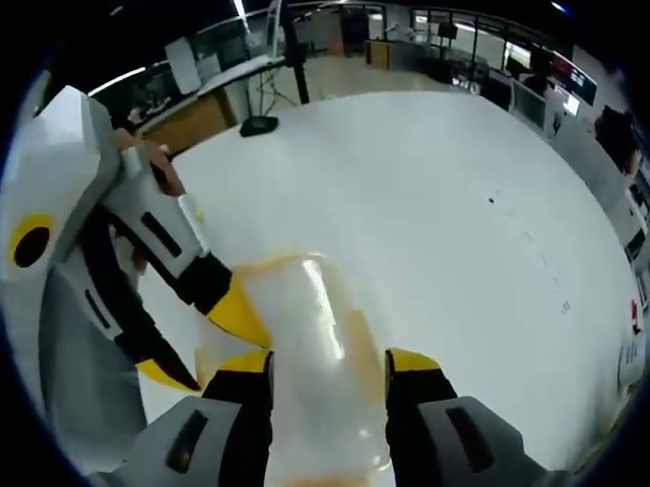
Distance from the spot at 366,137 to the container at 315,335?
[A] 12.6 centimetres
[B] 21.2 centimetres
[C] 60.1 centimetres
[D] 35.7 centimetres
[D] 35.7 centimetres
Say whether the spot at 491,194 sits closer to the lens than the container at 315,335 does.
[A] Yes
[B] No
[B] No
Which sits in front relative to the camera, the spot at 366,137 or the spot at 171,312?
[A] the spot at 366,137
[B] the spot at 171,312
[B] the spot at 171,312
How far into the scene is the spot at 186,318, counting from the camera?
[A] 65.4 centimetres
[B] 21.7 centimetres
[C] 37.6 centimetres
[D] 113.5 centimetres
[B] 21.7 centimetres
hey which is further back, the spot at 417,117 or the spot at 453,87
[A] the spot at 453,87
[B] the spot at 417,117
[A] the spot at 453,87
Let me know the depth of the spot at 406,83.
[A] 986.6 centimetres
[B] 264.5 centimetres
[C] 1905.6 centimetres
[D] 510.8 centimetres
[B] 264.5 centimetres
